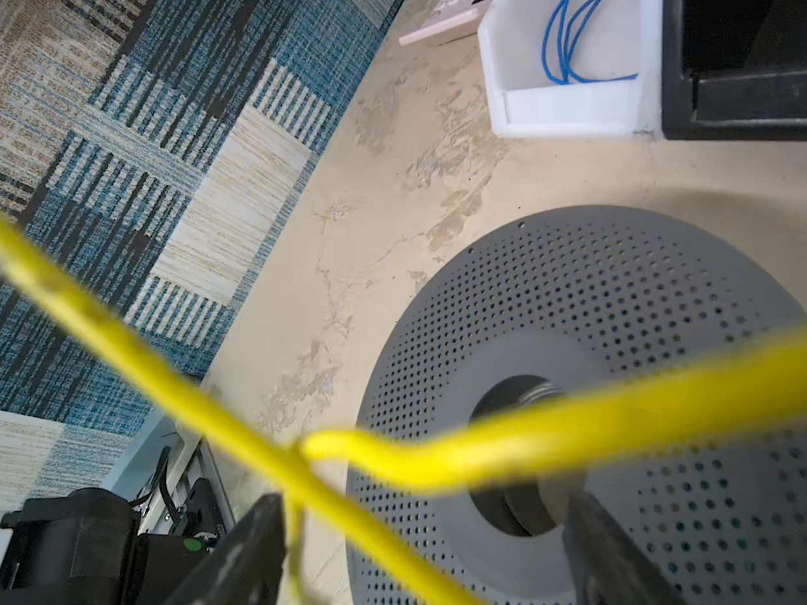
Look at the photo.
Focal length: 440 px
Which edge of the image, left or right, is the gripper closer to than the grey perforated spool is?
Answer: Left.
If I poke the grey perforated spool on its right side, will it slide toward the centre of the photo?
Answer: Yes.
